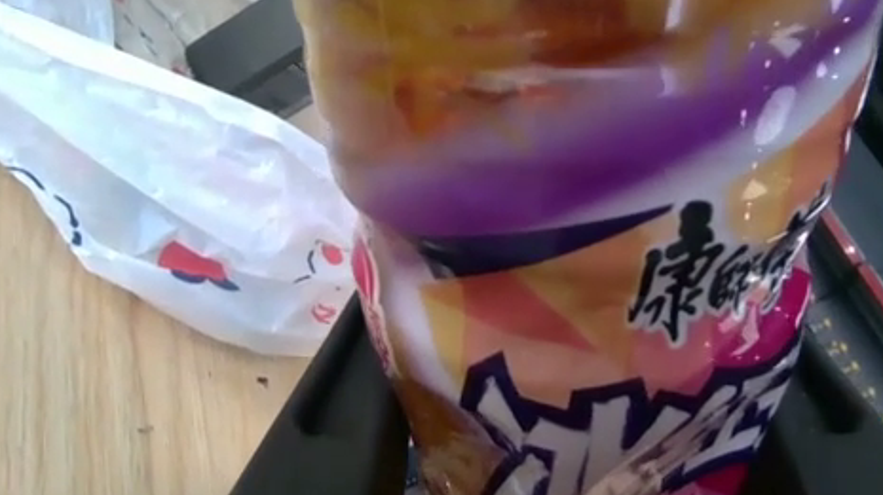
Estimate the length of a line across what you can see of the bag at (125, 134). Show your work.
Actual span ≈ 6.0 cm
Edge pixels: (70, 246), (158, 69)
Span in the image = √((158 - 70)² + (246 - 69)²) = 198 px
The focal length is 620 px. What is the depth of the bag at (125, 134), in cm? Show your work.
Distance = focal length × actual span / span in the image = 620 × 6.0 / 198 = 18.8 cm
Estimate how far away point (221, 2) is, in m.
0.368
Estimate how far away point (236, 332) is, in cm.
23.2
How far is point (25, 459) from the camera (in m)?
0.155
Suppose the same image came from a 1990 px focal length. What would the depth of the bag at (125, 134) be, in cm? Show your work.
Distance = focal length × actual span / span in the image = 1990 × 6.0 / 198 = 60.3 cm
